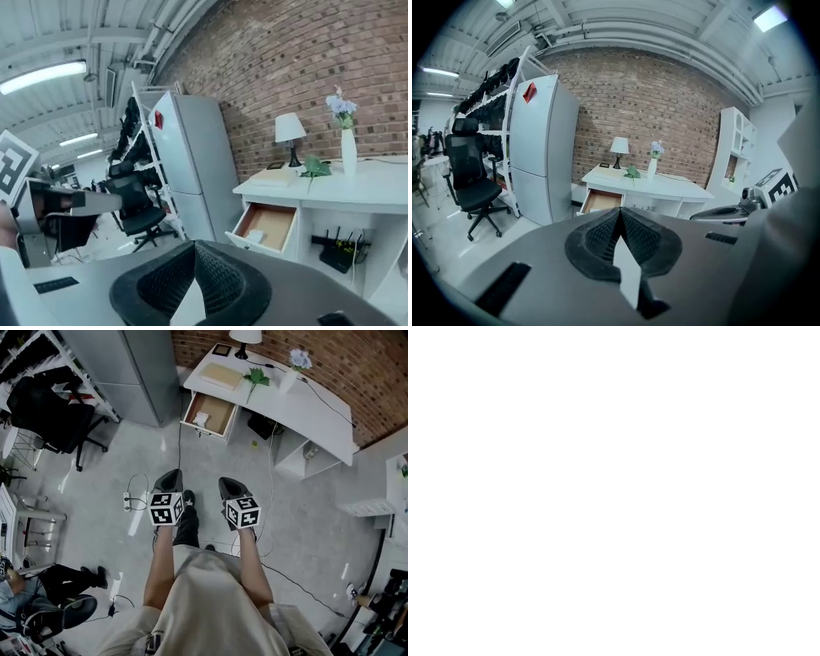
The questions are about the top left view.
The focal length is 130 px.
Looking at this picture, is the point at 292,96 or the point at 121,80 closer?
the point at 292,96

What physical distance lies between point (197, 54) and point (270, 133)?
1.25 meters

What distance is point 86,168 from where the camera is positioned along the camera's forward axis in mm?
3645

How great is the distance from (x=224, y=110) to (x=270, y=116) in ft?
1.62

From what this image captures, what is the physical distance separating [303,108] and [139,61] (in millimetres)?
2060

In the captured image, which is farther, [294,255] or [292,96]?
[292,96]

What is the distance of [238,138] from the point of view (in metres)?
1.31

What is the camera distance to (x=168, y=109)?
986 mm

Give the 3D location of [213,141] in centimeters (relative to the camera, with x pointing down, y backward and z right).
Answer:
(-19.2, -118.0, 8.2)

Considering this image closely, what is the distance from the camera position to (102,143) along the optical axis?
13.424ft

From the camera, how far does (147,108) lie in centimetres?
132.1

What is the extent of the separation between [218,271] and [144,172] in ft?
5.73

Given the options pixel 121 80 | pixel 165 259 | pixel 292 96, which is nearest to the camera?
pixel 165 259

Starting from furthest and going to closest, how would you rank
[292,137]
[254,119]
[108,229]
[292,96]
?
[108,229]
[254,119]
[292,96]
[292,137]

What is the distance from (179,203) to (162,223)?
987mm

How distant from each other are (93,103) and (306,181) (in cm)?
370.9

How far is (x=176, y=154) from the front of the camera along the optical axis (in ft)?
3.57

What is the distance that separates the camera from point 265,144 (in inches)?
44.16

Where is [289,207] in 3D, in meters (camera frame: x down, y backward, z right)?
(0.246, -0.651, 0.491)

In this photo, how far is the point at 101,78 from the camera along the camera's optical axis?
184.3 centimetres

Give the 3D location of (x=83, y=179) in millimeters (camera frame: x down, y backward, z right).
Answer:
(472, -3525, -4137)

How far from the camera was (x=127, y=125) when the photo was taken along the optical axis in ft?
5.50
